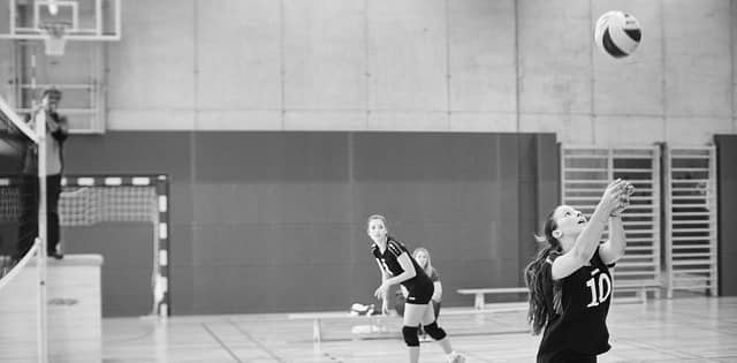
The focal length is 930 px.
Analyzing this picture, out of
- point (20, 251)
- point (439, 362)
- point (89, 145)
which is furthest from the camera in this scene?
point (89, 145)

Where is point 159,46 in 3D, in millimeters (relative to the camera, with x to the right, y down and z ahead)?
(-3986, -2569, 17641)

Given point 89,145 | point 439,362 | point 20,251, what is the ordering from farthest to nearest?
point 89,145 > point 439,362 > point 20,251

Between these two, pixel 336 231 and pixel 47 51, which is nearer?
pixel 47 51

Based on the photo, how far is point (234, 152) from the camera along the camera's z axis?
58.6ft

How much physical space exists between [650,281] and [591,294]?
14919 mm

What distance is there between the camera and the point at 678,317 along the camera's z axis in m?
16.4

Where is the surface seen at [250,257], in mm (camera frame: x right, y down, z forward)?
(-2279, 1467, 17859)

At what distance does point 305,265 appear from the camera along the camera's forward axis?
18.1m

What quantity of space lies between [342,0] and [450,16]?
224 cm

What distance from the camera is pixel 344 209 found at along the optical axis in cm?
1825

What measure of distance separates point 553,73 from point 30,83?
1029 centimetres

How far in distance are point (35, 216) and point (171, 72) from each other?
764 centimetres

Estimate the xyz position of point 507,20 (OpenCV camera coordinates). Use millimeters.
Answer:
(2852, -3314, 19016)

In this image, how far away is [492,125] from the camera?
18.9 meters

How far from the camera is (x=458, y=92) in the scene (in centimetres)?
1880

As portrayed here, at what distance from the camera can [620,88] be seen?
19.6m

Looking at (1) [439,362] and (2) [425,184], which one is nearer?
(1) [439,362]

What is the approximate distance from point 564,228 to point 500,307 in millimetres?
12642

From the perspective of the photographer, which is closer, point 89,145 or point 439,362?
point 439,362

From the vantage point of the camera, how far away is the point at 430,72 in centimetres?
1869

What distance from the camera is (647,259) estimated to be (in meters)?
19.7

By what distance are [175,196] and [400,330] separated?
533 centimetres
